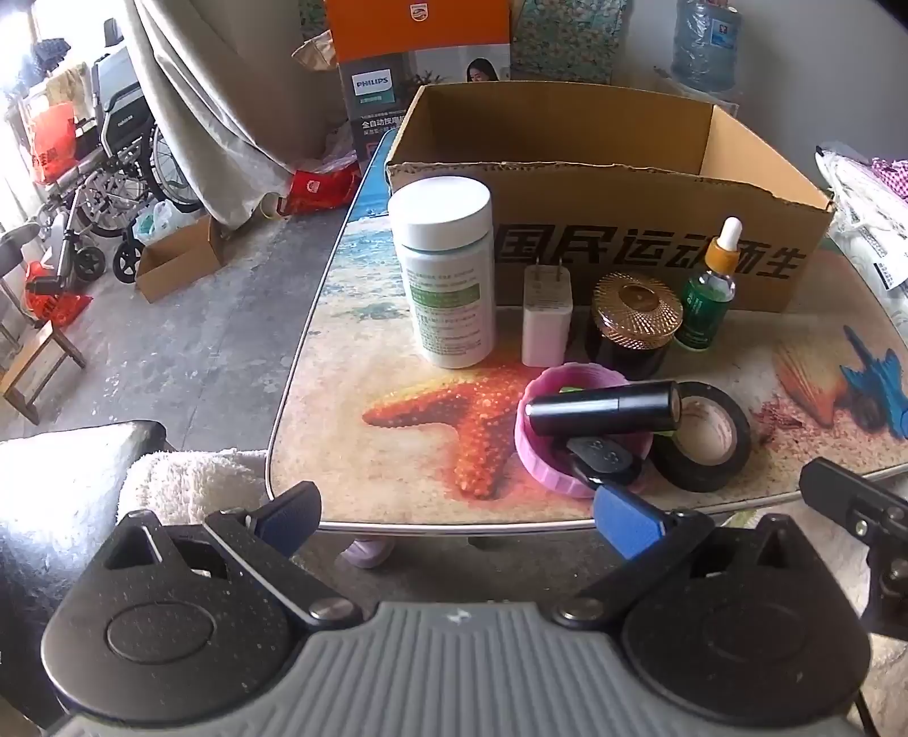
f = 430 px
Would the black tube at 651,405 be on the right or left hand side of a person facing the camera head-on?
left
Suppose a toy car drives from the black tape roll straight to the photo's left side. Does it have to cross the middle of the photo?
yes
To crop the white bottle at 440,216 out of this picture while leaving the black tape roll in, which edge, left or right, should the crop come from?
left
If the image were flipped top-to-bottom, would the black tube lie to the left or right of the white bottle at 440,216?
right
